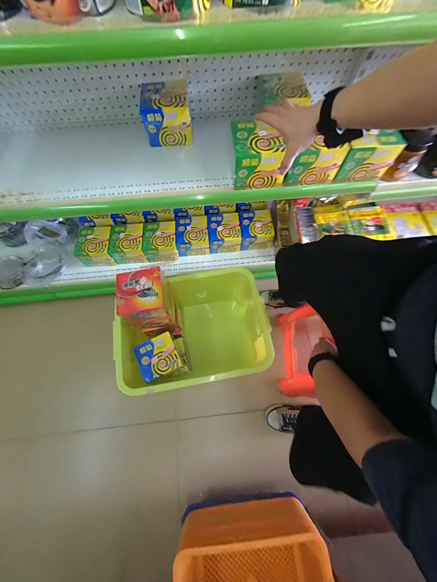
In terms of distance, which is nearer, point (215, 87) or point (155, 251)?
point (215, 87)

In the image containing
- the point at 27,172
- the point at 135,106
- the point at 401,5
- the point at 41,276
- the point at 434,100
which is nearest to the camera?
the point at 434,100

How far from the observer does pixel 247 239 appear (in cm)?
93.9

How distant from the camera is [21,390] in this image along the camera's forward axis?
1.32 metres

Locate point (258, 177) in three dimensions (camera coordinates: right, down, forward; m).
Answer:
(0.107, -0.305, 0.590)

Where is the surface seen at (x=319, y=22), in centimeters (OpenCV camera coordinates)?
(15.2, -40.3, 32.8)

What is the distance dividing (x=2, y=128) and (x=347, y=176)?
3.602 feet

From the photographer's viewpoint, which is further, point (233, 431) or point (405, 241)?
point (233, 431)

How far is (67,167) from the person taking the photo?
850 millimetres

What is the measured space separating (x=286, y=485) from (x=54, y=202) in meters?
1.23

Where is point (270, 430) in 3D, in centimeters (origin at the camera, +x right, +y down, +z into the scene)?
(21.9, 57.5, 92.7)

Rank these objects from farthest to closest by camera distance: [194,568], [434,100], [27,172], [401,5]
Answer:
1. [27,172]
2. [194,568]
3. [401,5]
4. [434,100]

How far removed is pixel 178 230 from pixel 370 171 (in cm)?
67.2

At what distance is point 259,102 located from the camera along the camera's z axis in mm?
735

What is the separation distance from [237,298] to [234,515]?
2.362 ft

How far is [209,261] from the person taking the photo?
0.99 metres

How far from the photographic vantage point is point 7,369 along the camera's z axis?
1359mm

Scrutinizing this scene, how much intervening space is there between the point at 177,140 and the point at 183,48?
1.181 ft

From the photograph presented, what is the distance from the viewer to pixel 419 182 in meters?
0.67

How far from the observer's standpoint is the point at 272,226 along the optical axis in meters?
0.93

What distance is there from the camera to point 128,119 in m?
0.74

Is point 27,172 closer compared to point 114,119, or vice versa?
point 114,119

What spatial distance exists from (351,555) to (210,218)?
3.763 ft
